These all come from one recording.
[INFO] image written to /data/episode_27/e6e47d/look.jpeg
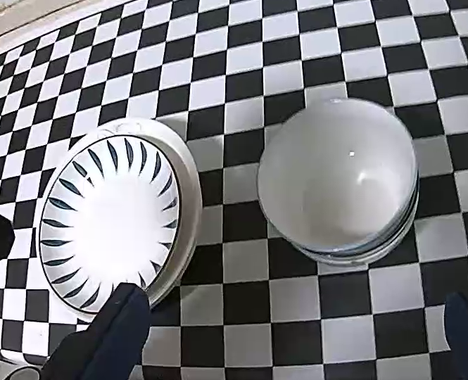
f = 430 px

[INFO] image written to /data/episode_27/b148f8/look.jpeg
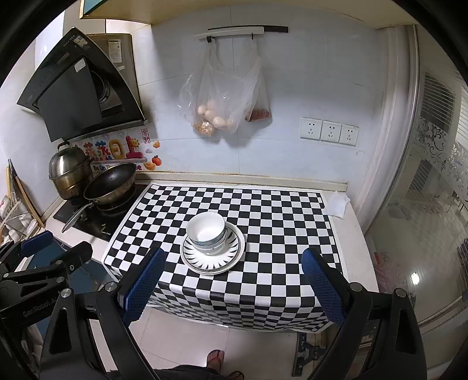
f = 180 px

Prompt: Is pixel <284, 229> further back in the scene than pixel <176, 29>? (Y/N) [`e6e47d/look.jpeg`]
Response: N.

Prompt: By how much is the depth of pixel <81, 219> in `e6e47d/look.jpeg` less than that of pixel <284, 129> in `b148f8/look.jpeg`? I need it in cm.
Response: 22.6 cm.

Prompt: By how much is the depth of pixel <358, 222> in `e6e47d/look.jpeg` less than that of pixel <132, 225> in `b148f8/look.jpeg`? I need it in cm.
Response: 34.8 cm.

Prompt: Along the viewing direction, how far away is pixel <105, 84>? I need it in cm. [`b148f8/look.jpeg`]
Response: 50.0 cm.

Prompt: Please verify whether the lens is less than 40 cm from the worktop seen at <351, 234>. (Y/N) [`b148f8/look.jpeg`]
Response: N.

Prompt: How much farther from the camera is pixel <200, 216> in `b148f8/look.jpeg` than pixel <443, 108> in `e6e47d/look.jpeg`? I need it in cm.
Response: 17.1 cm.

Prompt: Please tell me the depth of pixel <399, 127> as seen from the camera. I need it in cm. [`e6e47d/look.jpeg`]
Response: 27.8 cm.

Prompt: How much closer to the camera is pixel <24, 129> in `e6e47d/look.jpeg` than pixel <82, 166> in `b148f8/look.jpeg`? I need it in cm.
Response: 16.0 cm.

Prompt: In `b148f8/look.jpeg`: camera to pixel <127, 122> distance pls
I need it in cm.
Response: 66.5 cm.

